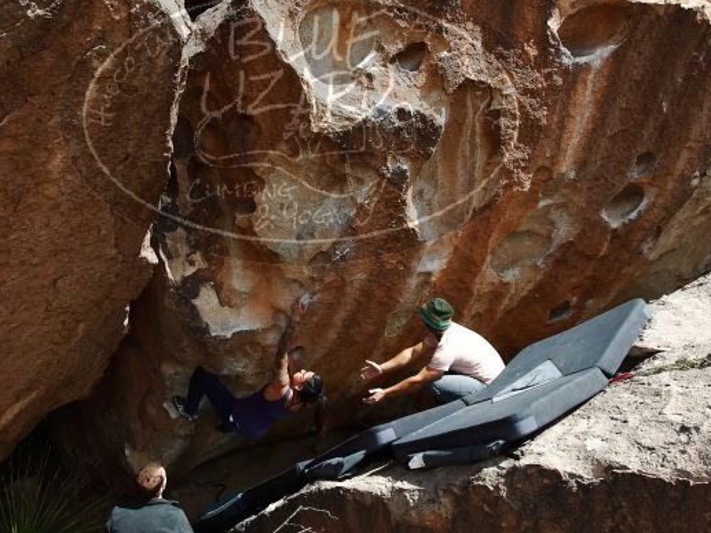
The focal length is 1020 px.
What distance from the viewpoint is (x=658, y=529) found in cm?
283

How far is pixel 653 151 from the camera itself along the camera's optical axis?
440cm

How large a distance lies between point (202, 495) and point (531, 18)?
8.43 ft

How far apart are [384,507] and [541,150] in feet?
5.31

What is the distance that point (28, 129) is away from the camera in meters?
2.94

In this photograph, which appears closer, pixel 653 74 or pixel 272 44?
pixel 272 44

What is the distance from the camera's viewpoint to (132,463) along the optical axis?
4.45 meters

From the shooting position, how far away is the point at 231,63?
3.58 metres

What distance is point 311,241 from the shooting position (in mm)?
3844

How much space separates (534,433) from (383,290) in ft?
3.61

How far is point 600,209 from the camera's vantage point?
175 inches

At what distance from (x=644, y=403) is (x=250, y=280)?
1585 mm

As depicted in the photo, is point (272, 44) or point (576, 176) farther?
point (576, 176)

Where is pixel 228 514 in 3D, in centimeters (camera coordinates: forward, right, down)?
(396, -49, 97)

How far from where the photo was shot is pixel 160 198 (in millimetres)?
3567

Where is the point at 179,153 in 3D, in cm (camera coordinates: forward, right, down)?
(384, -67, -43)

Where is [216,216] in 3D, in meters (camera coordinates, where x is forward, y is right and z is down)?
(3.88, -0.53, -0.19)

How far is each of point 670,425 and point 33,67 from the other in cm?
207

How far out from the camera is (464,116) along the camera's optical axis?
3874 millimetres

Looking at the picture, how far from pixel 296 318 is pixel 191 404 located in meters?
0.59

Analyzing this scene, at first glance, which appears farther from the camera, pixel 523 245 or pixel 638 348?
pixel 523 245
